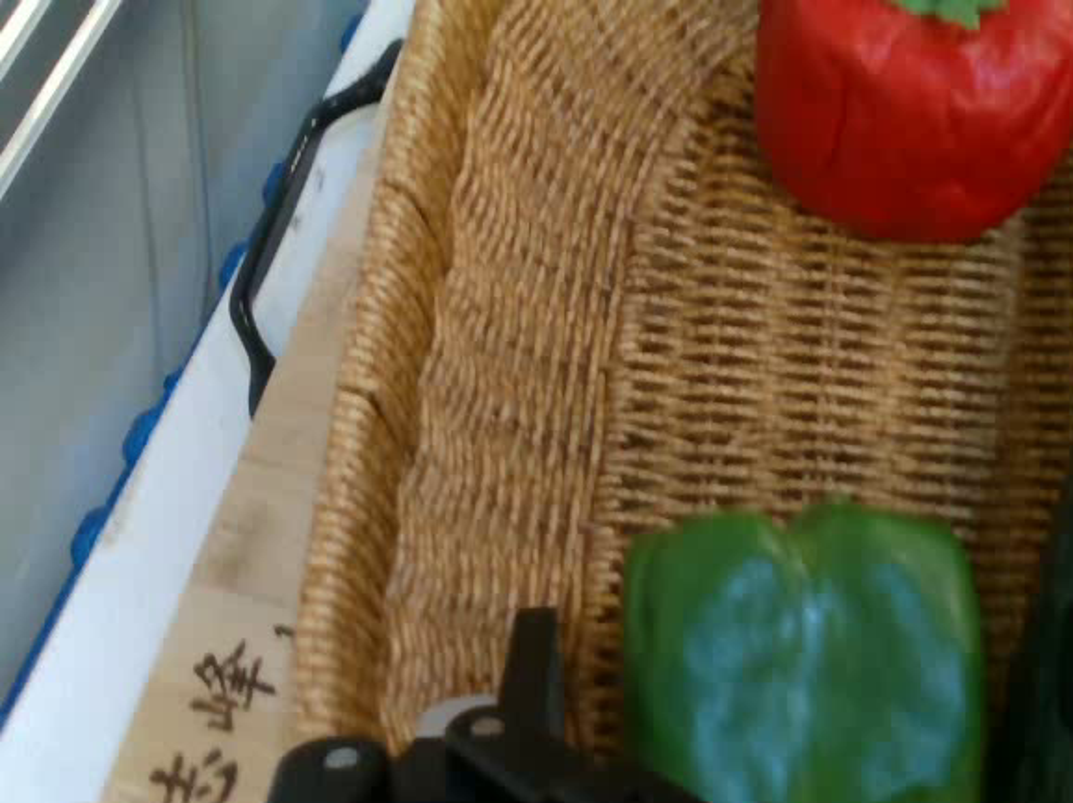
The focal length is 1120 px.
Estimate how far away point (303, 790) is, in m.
0.116
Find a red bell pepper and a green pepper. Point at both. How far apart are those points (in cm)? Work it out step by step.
Red bell pepper: pixel (927, 108), depth ≈ 23.6 cm
Green pepper: pixel (801, 679), depth ≈ 21.8 cm
Gap in the image plane ≈ 12.0 cm
Depth gap = 23.6 - 21.8 = 1.8 cm
Straight-line distance = sqrt(gap in the image plane^2 + depth gap^2) = sqrt(12.0^2 + 1.8^2) = 12.1 cm
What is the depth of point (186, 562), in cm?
28.9
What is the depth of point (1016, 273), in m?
0.288
